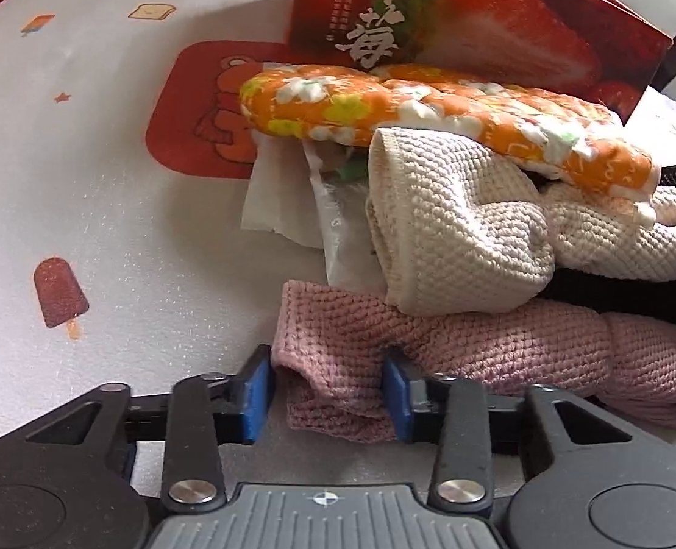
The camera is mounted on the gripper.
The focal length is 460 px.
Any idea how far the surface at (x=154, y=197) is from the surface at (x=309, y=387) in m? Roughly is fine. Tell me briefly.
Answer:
Estimated: 0.13 meters.
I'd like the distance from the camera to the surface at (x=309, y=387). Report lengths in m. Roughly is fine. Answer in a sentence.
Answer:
That's 0.15 meters.
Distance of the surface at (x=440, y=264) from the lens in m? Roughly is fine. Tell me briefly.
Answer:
0.15 meters, roughly.
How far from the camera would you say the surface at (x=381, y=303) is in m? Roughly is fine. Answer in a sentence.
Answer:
That's 0.16 meters.
